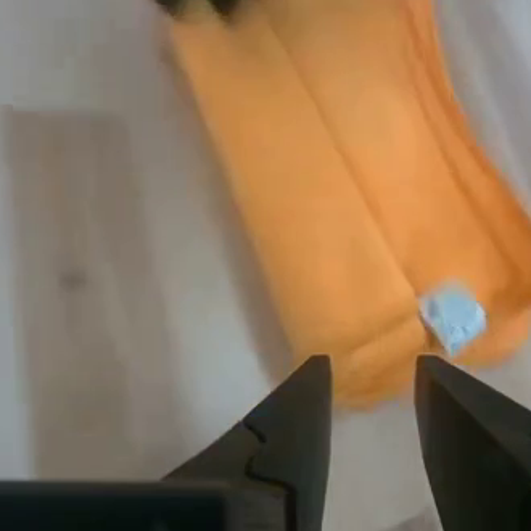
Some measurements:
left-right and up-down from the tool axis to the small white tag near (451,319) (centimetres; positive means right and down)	(+3.5, +2.2)
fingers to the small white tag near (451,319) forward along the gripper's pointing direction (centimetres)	7.5
